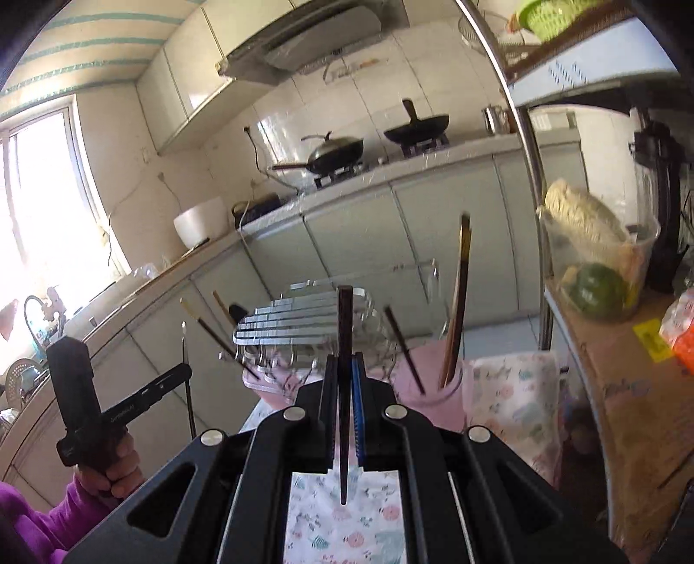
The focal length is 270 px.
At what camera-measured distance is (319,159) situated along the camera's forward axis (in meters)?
1.121

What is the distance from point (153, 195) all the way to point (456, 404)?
1.827 metres

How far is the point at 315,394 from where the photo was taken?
92 mm

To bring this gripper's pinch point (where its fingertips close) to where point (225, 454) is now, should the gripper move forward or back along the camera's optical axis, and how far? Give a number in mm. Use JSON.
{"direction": "back", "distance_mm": 68}

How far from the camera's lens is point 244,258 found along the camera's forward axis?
125.5 cm

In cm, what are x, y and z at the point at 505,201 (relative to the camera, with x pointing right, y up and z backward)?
(57.6, 33.5, -79.3)

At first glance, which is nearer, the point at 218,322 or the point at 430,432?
the point at 430,432

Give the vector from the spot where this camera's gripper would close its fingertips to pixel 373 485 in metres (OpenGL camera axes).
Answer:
(0.035, -0.212, -0.155)

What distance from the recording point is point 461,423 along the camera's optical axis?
239 millimetres

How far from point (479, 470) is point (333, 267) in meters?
1.138

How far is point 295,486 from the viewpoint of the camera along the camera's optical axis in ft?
1.034

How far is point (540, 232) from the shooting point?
42.3 cm

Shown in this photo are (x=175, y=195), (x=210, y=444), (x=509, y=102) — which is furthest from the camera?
(x=175, y=195)

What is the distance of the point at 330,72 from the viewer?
1139mm

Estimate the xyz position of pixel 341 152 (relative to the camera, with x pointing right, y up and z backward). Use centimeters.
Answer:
(-1.8, 66.1, -111.4)

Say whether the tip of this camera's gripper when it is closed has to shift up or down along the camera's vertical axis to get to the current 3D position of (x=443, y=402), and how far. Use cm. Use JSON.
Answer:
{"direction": "down", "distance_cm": 5.5}

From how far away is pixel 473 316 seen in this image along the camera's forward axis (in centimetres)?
108.9

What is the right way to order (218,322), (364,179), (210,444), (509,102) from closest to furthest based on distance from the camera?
(210,444) → (509,102) → (364,179) → (218,322)

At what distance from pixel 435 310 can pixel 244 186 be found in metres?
1.514

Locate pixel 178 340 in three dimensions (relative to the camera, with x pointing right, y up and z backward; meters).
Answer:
(-0.630, -0.171, -0.859)

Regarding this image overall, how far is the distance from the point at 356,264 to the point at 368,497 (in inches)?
37.17

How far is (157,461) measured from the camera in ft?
2.104

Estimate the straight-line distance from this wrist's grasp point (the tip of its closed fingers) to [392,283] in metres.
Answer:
1.021

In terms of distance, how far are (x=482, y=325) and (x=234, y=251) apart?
1.212 m

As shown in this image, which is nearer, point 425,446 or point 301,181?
point 425,446

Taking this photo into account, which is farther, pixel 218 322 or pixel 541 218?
pixel 218 322

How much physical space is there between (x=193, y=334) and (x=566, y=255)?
1.179 metres
